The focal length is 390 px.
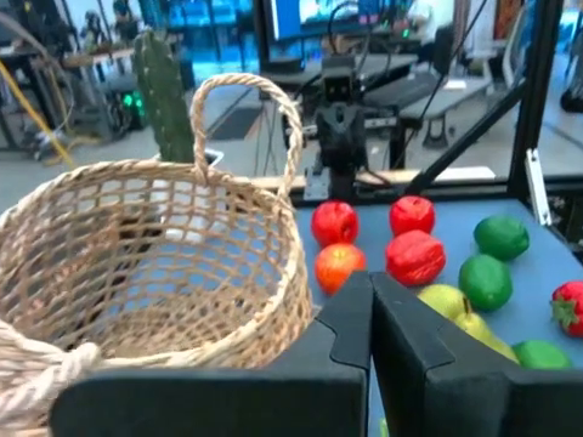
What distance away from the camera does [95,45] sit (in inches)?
155.83

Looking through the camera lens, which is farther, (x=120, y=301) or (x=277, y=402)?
(x=120, y=301)

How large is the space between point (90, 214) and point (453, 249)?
0.524m

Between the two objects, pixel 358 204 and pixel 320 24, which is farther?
pixel 320 24

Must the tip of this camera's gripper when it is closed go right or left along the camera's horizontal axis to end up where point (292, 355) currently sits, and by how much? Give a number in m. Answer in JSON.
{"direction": "left", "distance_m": 0.021}

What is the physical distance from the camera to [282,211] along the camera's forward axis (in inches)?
15.52

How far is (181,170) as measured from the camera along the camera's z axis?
44.5 cm

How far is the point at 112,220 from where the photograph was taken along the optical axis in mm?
465

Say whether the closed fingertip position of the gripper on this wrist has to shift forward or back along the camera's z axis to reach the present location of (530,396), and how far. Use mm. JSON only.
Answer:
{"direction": "back", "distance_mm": 75}

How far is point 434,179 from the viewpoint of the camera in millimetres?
801

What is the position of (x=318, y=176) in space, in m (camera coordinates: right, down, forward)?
(0.065, -0.096, 0.905)

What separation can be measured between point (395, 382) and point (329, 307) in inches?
0.78

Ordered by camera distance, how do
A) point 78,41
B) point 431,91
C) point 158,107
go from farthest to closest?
point 78,41 > point 431,91 > point 158,107

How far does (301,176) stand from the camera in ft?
3.126

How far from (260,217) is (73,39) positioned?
4438 millimetres

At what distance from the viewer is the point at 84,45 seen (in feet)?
13.146

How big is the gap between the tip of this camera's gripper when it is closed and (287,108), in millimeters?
306

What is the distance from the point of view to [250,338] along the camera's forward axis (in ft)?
0.829

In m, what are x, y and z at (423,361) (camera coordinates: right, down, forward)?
(0.020, 0.022, 0.058)

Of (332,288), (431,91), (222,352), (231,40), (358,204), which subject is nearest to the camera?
(222,352)

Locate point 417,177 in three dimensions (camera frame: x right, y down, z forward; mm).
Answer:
(265, -86, 805)

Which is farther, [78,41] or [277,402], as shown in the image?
[78,41]

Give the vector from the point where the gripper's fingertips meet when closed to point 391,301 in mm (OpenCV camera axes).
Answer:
(0, -2, -26)

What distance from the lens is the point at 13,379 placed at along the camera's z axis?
0.245 meters

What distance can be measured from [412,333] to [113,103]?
452.4 cm

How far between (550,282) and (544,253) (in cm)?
7.8

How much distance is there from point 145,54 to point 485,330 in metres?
0.584
